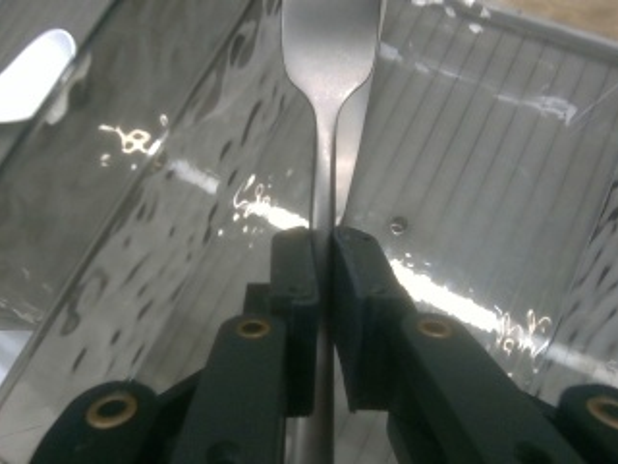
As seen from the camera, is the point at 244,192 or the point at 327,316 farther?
the point at 244,192

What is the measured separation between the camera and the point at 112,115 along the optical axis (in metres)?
0.162

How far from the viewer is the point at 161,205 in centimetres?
14.2

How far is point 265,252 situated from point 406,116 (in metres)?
0.094

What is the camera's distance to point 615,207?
18.1 centimetres

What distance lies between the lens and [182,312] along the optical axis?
188mm

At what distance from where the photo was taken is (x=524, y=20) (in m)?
0.213

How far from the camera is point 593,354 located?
14.5 centimetres

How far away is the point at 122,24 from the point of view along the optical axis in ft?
0.484

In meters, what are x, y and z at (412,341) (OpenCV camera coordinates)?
(0.016, 0.017, 0.067)

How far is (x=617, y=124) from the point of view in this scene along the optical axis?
0.200 meters

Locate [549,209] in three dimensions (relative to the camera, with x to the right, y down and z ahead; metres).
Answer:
(0.106, -0.010, 0.192)

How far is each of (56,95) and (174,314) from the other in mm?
101

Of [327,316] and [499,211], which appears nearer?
[327,316]

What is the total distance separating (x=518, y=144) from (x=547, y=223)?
1.54 inches

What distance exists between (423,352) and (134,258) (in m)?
0.108

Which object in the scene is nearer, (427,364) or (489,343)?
(427,364)

